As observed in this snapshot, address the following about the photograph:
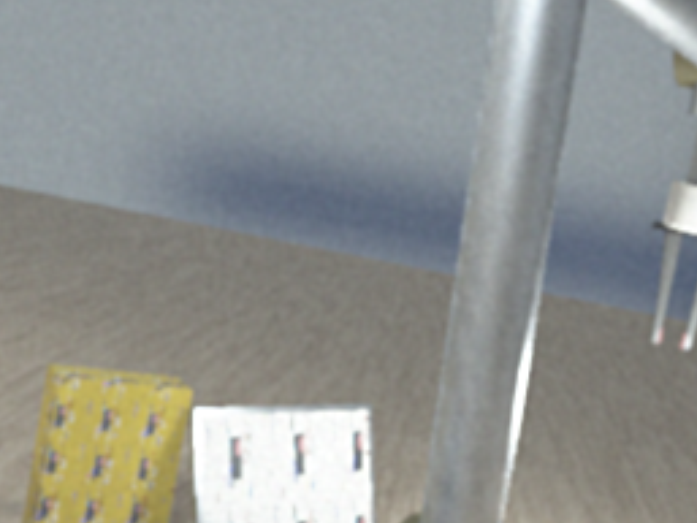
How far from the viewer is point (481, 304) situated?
1093 millimetres

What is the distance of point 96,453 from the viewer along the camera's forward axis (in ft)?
4.663

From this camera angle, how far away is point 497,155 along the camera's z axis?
1068mm

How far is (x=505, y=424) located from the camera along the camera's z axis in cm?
111.8

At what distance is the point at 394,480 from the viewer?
2053mm
